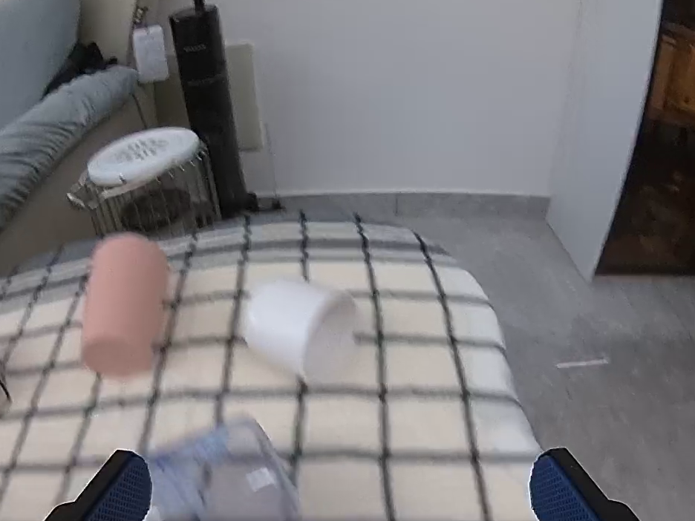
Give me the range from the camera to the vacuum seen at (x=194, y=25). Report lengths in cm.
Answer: It's about 80.3 cm away.
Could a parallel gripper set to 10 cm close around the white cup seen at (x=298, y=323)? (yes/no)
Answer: Yes.
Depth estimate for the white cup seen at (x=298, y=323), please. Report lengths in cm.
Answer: Looks like 30.7 cm.
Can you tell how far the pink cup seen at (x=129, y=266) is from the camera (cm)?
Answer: About 35.5 cm.
